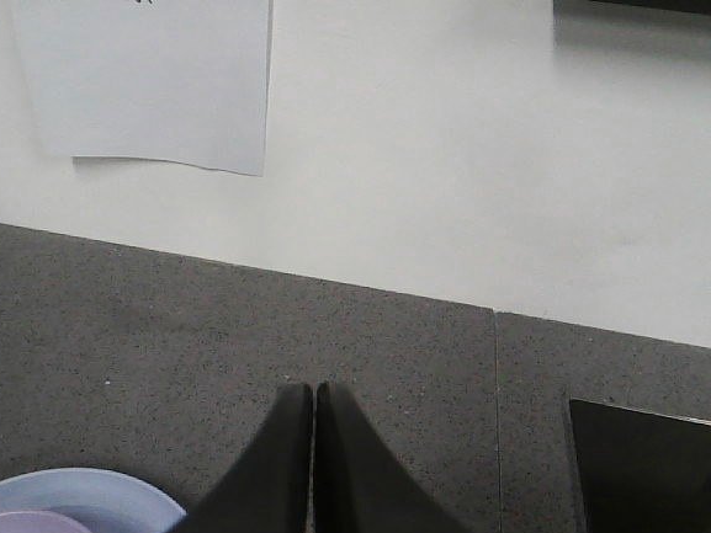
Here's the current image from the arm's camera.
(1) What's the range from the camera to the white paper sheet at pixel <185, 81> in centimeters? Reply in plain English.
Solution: Along the camera's viewing axis, the white paper sheet at pixel <185, 81> is 52.0 centimeters out.
